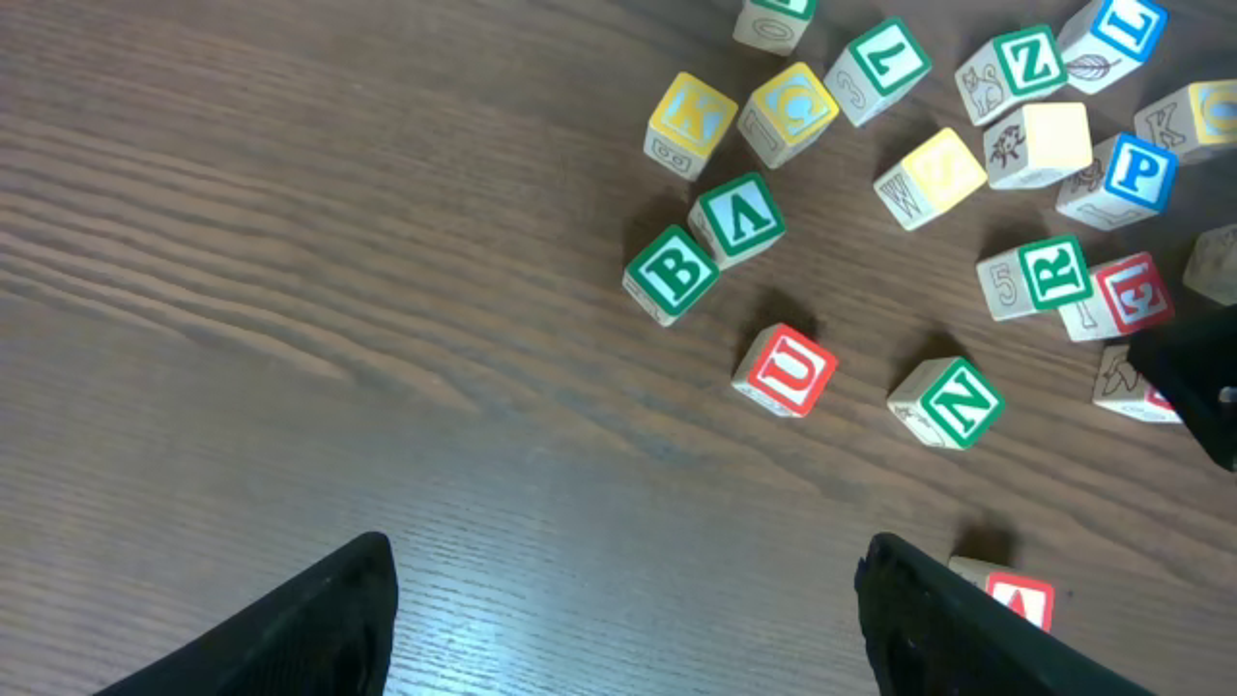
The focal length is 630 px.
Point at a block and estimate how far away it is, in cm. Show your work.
Pixel: (689, 124)
Edges: (663, 165), (710, 89)
Size in the image = sqrt((710 - 663)**2 + (165 - 89)**2) = 89 px
True size ~ 3.9 cm
Distance from the camera = focal length * true size / size in the image = 630 * 3.9 / 89 = 27.6 cm
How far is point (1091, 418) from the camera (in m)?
0.302
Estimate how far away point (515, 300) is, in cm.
29.2
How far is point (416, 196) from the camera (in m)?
0.294
